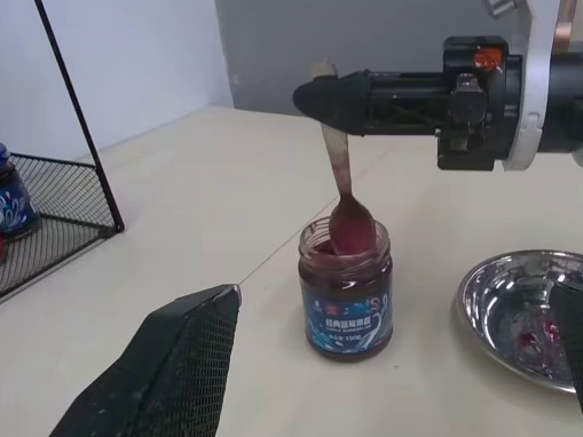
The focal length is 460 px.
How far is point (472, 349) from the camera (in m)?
0.289
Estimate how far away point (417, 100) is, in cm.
20.7
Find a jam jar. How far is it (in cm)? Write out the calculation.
Position in the image: (345, 289)
Opposite edges: (300, 285), (391, 285)
Apparent size = 391 - 300 = 91 px
Actual size ≈ 5.1 cm
Depth = focal length * actual size / apparent size = 460 * 5.1 / 91 = 25.8 cm
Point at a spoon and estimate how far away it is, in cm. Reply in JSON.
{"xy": [345, 198], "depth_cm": 26.0}
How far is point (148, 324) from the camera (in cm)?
7.4
